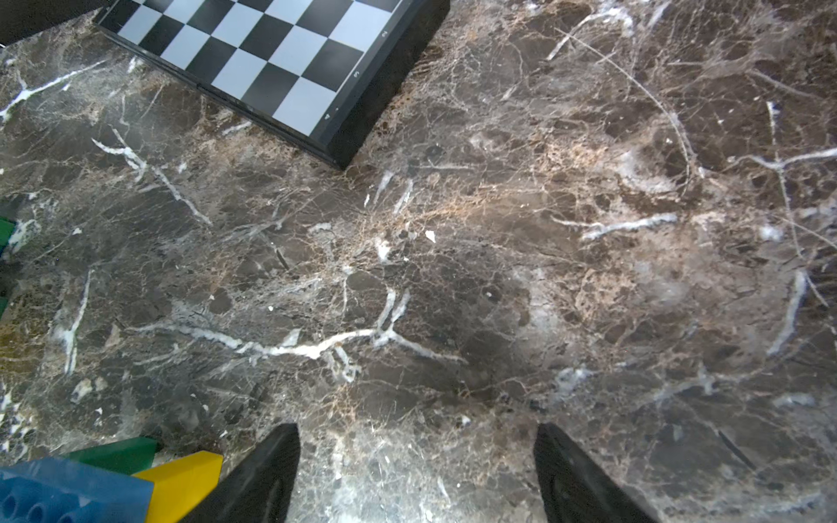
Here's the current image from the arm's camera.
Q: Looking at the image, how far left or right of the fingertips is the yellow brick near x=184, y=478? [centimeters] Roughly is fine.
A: left 12 cm
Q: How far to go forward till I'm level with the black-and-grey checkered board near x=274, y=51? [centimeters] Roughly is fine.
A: 18 cm
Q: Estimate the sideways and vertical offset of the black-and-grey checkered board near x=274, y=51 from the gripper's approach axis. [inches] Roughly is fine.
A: left 4 in and up 5 in
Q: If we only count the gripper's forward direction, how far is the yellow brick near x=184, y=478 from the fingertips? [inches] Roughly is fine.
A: 1 in
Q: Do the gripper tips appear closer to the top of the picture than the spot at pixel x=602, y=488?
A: yes
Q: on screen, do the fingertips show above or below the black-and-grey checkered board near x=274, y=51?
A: below
